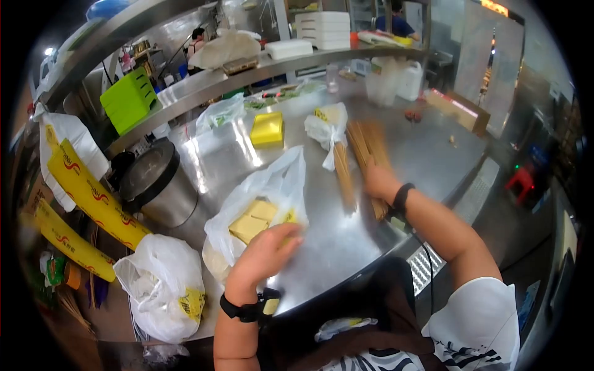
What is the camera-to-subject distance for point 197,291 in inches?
11.67

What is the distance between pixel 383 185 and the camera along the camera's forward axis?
379 mm

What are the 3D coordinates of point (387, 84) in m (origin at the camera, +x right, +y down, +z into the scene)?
(0.446, -0.479, 0.800)

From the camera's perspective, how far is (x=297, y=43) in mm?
446

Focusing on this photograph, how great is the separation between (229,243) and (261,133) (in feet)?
1.45

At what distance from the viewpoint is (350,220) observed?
17.52 inches

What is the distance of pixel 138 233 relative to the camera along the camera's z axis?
35.0cm

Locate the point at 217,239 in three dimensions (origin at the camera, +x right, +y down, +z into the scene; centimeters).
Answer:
(-16.7, 12.4, 35.4)

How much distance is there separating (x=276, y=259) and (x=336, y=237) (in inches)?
7.21

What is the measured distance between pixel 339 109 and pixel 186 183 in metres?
0.58

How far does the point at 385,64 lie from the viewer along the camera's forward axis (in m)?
0.77

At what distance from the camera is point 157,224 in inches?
17.94

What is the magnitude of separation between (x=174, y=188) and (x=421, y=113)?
105.5cm

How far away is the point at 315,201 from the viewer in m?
0.50

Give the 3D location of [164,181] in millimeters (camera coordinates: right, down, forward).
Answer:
(-335, 5, 390)

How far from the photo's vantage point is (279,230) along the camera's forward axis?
31.1 centimetres

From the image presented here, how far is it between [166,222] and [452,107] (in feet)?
5.09
